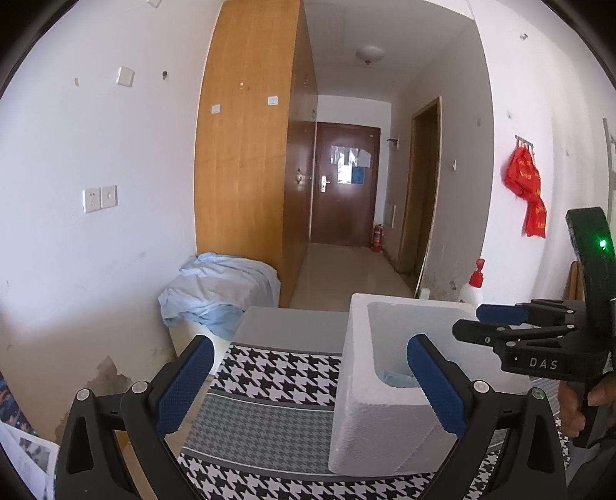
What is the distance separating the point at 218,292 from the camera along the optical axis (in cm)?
108.5

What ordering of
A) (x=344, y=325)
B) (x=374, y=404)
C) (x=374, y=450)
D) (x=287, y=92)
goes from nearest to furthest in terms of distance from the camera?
(x=374, y=404), (x=374, y=450), (x=344, y=325), (x=287, y=92)

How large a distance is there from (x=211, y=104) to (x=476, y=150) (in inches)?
69.00

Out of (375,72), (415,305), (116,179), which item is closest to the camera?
(415,305)

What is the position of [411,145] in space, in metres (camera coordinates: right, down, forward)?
(1.193, -1.419, 2.323)

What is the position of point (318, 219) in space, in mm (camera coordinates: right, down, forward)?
(146, -788, 3815)

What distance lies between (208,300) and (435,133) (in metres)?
2.409

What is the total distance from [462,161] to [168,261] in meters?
2.081

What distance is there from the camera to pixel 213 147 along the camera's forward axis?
1.212 m

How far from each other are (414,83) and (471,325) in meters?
3.185

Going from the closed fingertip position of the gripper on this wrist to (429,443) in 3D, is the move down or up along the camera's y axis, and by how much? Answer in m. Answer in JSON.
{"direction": "down", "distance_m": 0.126}

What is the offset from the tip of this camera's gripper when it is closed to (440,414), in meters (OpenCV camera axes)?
(0.050, 0.022, -0.063)

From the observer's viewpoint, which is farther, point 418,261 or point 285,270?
point 418,261

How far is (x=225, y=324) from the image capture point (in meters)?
1.022

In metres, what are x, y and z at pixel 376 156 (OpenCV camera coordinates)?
(1.073, -1.771, 3.395)

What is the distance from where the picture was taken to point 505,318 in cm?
16.3

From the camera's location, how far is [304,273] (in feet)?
9.003

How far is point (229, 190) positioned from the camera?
130.7 centimetres

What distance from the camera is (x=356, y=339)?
208 mm

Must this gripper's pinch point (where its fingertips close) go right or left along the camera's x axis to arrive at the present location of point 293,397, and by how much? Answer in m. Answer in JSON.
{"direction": "left", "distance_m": 0.023}

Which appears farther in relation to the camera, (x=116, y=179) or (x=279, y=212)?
(x=279, y=212)

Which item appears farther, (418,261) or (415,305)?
(418,261)

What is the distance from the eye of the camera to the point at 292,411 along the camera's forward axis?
0.953 ft

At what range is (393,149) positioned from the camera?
315.2 centimetres

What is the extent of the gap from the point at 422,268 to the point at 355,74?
8.318ft

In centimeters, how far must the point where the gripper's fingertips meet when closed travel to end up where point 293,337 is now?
34.4

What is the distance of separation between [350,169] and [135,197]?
3.297m
